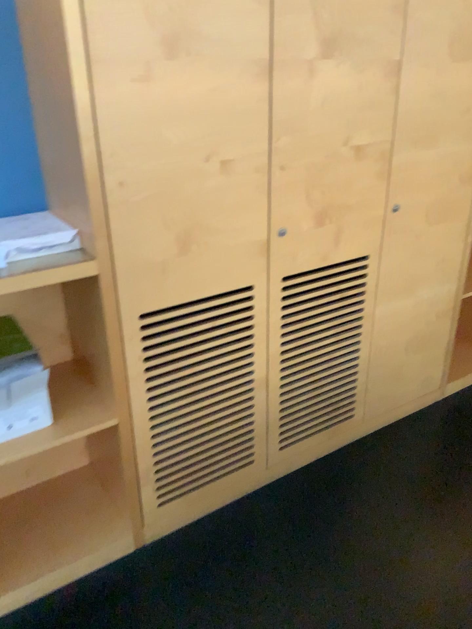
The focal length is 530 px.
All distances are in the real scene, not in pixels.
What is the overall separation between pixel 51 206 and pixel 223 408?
90 centimetres

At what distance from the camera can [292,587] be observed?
66.6 inches

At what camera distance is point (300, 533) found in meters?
1.89

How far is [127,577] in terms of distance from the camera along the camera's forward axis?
173 cm

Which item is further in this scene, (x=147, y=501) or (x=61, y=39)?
(x=147, y=501)

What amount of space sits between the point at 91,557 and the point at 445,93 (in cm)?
204

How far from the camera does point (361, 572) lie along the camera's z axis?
1738 millimetres

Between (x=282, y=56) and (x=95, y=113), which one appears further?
(x=282, y=56)

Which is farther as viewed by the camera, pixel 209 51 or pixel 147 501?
pixel 147 501

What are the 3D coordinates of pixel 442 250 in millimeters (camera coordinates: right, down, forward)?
(883, -243, 2236)

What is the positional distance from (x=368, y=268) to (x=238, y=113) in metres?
0.84

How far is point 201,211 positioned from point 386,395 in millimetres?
1349

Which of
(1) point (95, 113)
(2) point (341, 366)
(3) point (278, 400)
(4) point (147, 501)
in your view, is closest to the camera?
(1) point (95, 113)

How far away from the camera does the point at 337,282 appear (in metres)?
1.97

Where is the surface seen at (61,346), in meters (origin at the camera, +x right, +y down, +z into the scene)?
(-0.63, 0.14, 1.92)

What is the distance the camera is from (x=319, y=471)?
2.18 meters

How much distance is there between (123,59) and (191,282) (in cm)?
64

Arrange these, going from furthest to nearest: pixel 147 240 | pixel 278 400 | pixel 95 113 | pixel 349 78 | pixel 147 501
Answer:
pixel 278 400, pixel 147 501, pixel 349 78, pixel 147 240, pixel 95 113

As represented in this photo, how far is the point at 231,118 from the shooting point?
1.49 metres

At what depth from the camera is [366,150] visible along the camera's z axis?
180cm

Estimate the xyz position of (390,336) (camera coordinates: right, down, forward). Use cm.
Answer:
(67, 13, 226)

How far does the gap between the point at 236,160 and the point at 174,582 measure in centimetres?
136

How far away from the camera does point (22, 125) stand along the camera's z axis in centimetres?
161
